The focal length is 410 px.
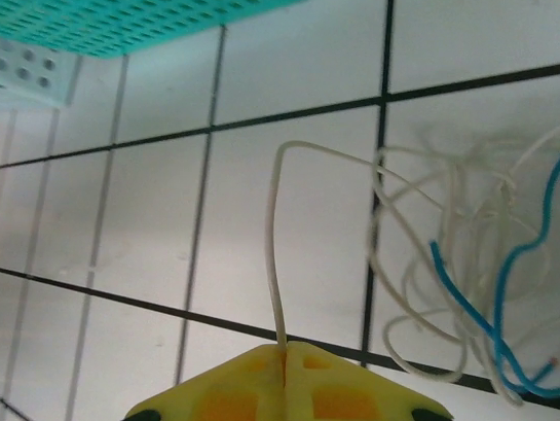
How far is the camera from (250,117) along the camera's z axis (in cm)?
20.6

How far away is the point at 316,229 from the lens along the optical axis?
171 millimetres

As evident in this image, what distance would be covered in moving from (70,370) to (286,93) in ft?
0.749

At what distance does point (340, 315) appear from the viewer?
158 millimetres

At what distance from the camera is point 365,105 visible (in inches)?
6.61

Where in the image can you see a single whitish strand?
(270, 244)

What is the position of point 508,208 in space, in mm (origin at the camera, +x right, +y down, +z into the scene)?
(73, -1, 130)

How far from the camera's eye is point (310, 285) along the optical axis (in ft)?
0.552

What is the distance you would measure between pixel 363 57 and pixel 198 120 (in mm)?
101

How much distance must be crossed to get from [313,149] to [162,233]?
105 millimetres

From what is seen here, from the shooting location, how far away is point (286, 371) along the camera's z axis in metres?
0.076

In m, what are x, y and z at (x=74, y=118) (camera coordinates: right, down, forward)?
(-0.166, -0.074, 0.325)

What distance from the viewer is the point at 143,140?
260 mm

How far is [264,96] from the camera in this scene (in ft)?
0.664

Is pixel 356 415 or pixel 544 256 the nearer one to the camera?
pixel 356 415

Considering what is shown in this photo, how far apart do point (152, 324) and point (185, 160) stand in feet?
0.309

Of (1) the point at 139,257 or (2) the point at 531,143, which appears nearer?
(2) the point at 531,143
